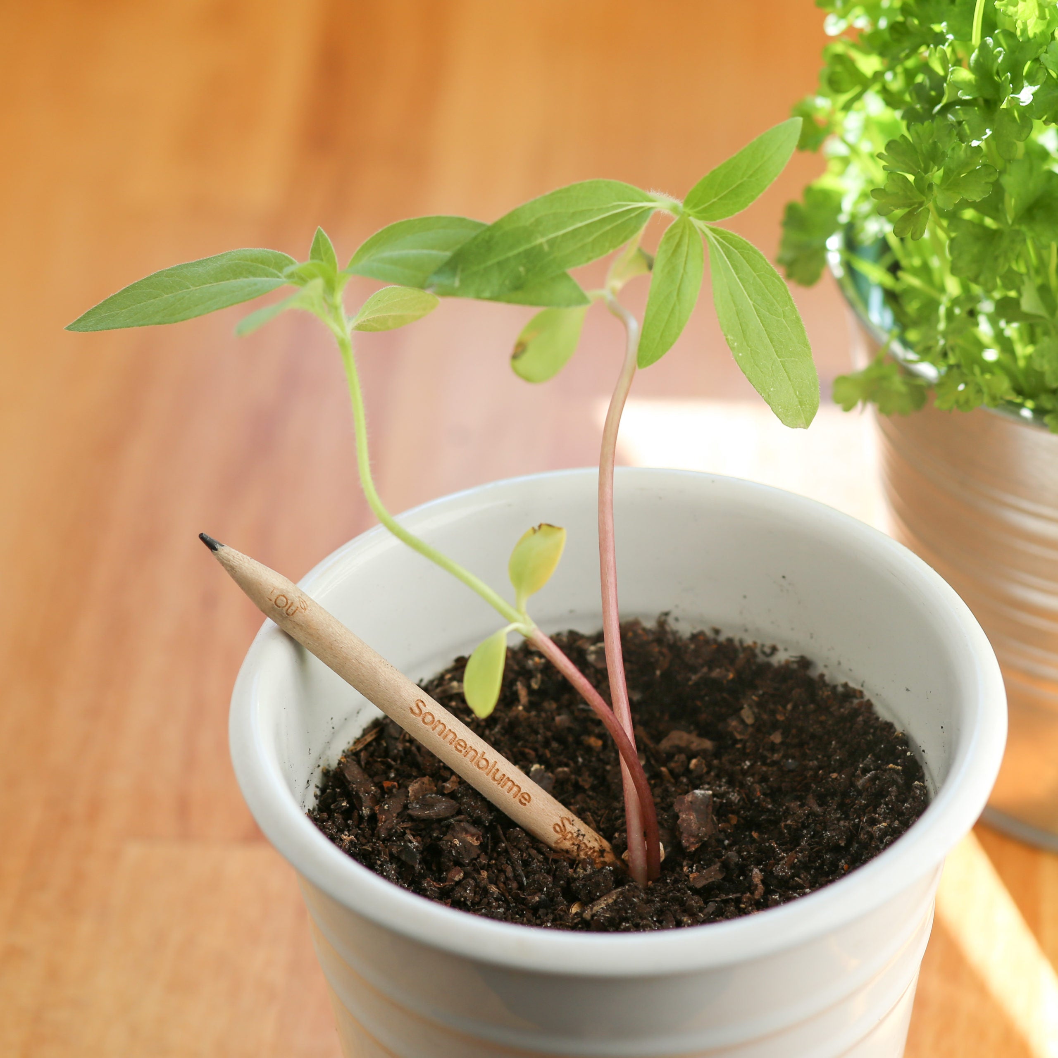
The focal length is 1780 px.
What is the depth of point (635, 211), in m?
0.285
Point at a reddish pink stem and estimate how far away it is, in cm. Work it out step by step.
Position in the image: (611, 578)
Endpoints: (607, 294), (633, 874)
Apparent size = √((633 - 607)² + (874 - 294)²) = 581 px
True size ≈ 9.9 cm
Depth = focal length × true size / apparent size = 1780 × 9.9 / 581 = 30.3 cm
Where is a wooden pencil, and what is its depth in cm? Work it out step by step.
Position in the image: (412, 708)
Endpoints: (199, 537), (618, 863)
Apparent size = √((618 - 199)² + (863 - 537)²) = 531 px
True size ≈ 8.7 cm
Depth = focal length × true size / apparent size = 1780 × 8.7 / 531 = 29.2 cm
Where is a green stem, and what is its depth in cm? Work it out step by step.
Position in the image: (375, 499)
Endpoints: (327, 322), (524, 633)
Apparent size = √((524 - 327)² + (633 - 322)²) = 368 px
True size ≈ 5.9 cm
Depth = focal length × true size / apparent size = 1780 × 5.9 / 368 = 28.5 cm
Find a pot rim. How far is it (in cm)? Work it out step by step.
Position in the image: (658, 944)
Endpoints: (256, 817), (997, 769)
Apparent size = √((997 - 256)² + (817 - 769)²) = 743 px
True size ≈ 10.5 cm
Depth = focal length × true size / apparent size = 1780 × 10.5 / 743 = 25.2 cm
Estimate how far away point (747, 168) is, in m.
0.276
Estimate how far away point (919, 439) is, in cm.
39.1
